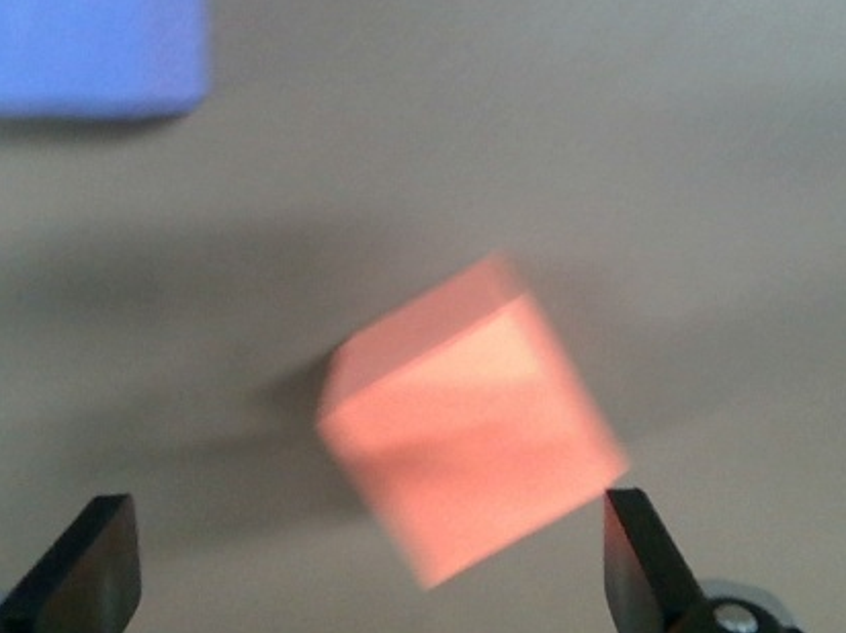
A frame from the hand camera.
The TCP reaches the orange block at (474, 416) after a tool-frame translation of 24 millimeters right, 1 millimeter up and 45 millimeters forward.
